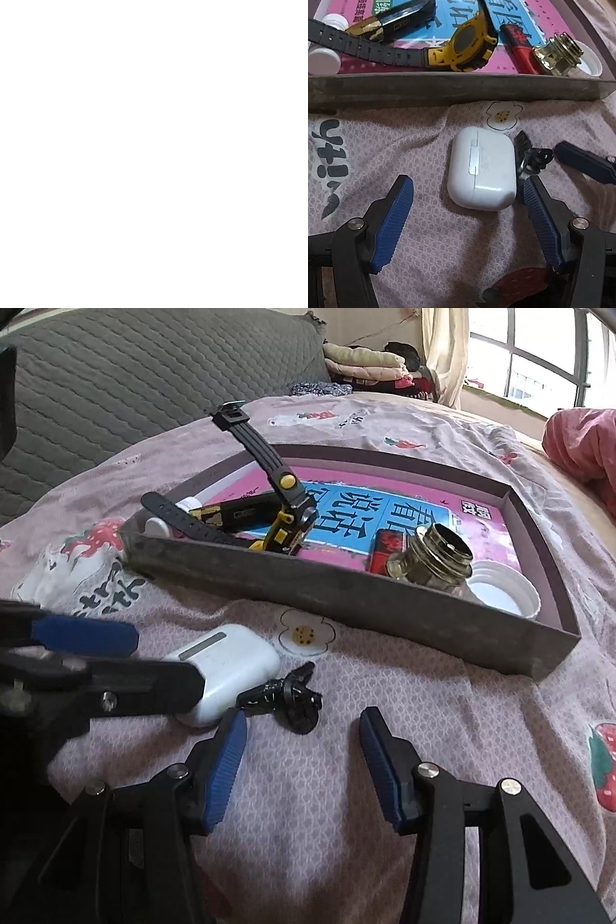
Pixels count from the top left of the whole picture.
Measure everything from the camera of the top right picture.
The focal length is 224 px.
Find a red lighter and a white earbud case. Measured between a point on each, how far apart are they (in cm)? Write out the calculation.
Red lighter: at (517, 43), depth ≈ 19.3 cm
White earbud case: at (481, 173), depth ≈ 13.2 cm
Gap in the image plane ≈ 10.9 cm
Depth gap = 19.3 - 13.2 = 6.1 cm
Total distance = sqrt(gap in the image plane^2 + depth gap^2) = sqrt(10.9^2 + 6.1^2) = 12.5 cm
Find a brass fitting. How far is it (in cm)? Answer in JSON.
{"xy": [561, 54], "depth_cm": 16.9}
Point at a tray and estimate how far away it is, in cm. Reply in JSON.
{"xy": [438, 90], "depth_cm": 14.1}
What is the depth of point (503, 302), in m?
0.126
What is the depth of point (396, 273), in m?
0.103
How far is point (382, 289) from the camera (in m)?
0.096
